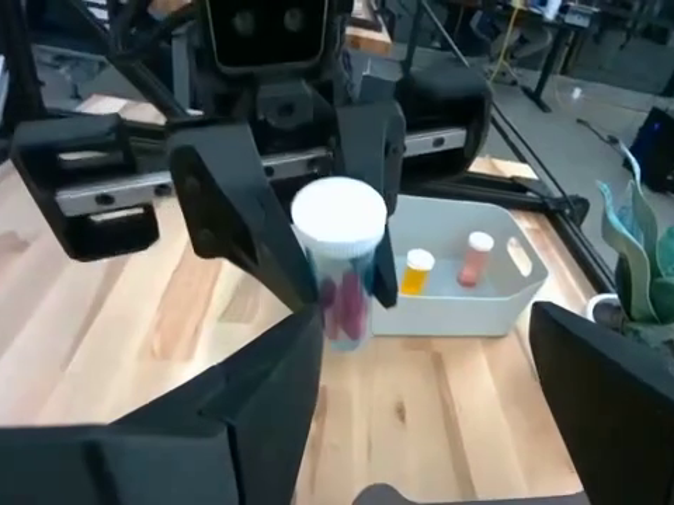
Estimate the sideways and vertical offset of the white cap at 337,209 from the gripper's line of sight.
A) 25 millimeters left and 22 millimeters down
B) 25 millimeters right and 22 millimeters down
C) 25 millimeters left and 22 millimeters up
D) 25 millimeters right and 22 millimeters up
C

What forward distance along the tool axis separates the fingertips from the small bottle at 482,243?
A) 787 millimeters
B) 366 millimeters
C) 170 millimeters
B

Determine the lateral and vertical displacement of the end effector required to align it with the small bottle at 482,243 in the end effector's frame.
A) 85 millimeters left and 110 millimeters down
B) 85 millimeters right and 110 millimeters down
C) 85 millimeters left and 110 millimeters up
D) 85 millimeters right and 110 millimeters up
B

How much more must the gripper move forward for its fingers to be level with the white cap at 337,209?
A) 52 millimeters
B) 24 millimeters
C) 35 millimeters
B

